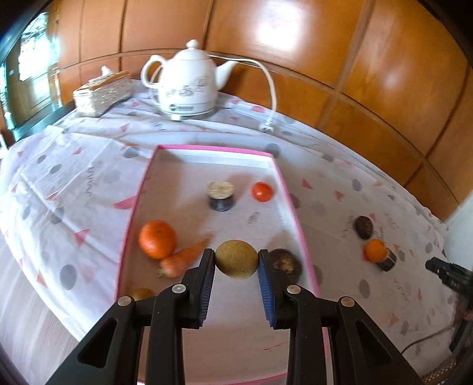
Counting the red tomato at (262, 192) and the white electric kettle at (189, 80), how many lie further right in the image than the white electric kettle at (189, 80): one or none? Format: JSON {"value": "one"}
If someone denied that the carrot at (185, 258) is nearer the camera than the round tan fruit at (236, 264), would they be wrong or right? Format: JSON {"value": "right"}
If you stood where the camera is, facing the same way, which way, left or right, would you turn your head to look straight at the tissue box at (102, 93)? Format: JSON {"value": "left"}
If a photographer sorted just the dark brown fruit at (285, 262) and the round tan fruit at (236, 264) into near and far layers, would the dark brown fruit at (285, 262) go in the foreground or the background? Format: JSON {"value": "the background"}
